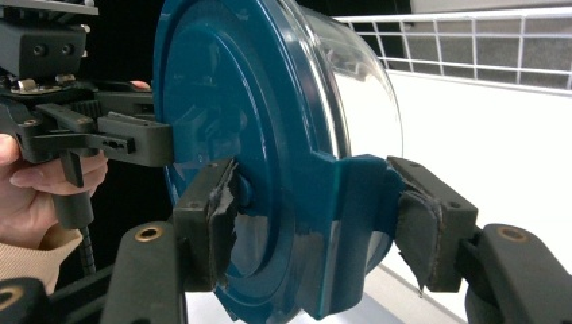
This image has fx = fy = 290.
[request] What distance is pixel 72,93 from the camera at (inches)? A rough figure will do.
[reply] About 8 in
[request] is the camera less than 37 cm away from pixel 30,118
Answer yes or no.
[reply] Yes
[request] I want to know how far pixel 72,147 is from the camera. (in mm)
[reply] About 150 mm
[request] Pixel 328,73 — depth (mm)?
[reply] About 80 mm
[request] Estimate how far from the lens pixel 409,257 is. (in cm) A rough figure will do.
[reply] About 8 cm
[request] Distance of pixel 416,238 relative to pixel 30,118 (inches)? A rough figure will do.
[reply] About 8 in
